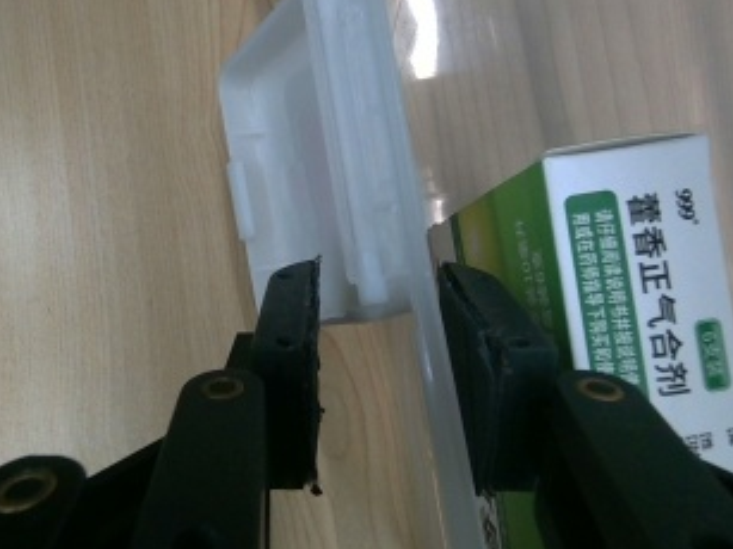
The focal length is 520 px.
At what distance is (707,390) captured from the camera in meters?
0.089

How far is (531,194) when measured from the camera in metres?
0.096

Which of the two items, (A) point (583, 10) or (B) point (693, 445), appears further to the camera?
(A) point (583, 10)

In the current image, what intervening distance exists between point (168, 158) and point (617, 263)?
0.481 ft

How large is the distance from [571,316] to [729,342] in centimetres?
2.6

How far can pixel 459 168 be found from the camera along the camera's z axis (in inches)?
7.28

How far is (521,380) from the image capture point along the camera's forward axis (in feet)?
0.237

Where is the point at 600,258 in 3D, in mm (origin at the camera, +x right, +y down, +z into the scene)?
(39, -3, 89)

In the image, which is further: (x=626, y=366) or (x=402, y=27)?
(x=402, y=27)

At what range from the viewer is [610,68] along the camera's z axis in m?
0.191

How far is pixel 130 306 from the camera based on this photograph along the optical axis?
0.173 m

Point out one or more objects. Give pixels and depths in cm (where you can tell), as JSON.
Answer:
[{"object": "green-and-white cardboard medicine carton", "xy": [653, 297], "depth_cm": 8.9}, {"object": "white plastic latch", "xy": [318, 165]}]

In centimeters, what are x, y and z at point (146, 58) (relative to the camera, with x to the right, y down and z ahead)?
(-7.8, -7.6, 17.7)

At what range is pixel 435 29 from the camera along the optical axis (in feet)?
0.612

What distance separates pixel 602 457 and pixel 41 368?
6.98 inches

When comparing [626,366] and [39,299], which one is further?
[39,299]

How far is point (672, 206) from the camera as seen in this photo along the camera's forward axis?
3.52 inches

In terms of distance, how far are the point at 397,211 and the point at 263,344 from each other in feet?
0.100
